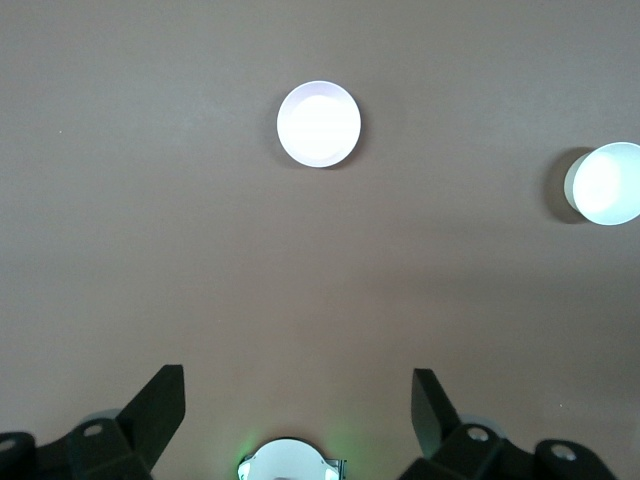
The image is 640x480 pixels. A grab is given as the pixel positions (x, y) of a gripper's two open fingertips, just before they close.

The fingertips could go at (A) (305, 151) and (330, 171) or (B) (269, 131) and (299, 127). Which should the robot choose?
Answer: B

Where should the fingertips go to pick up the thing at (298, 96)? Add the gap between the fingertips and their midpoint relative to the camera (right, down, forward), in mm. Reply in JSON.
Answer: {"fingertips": [[271, 122], [298, 123]], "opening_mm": 41, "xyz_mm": [-58, -185, 590]}

